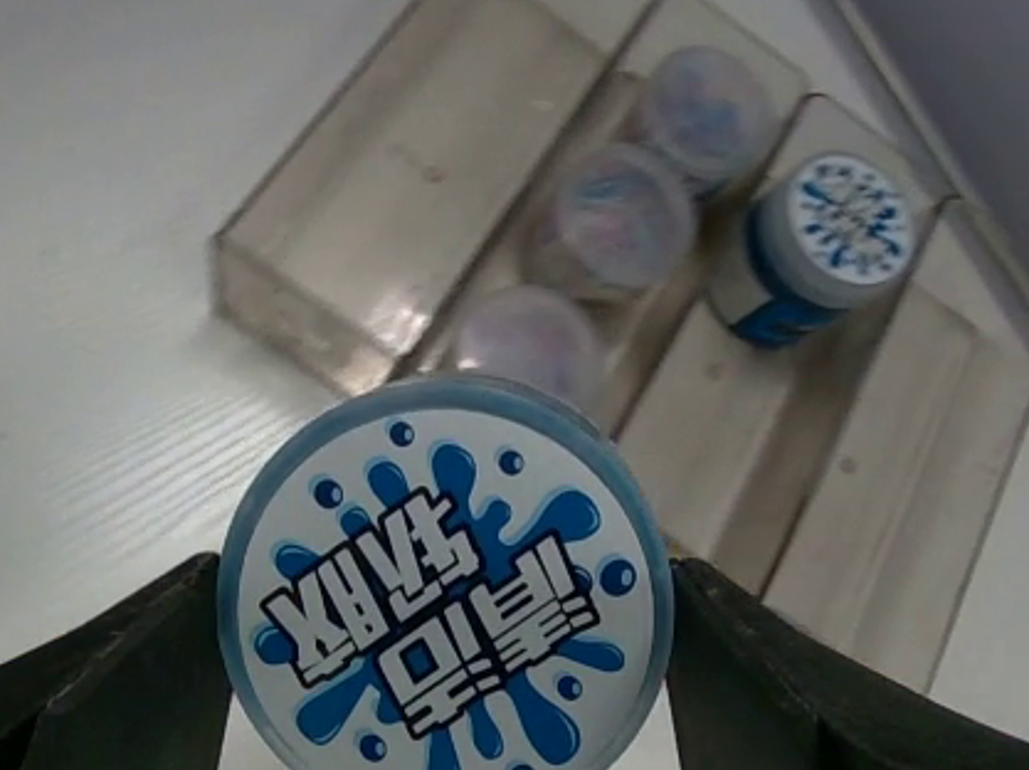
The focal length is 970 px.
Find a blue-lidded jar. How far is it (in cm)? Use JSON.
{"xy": [822, 240], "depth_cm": 39.2}
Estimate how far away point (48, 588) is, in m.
0.346
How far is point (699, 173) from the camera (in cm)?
41.2
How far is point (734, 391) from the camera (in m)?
0.449
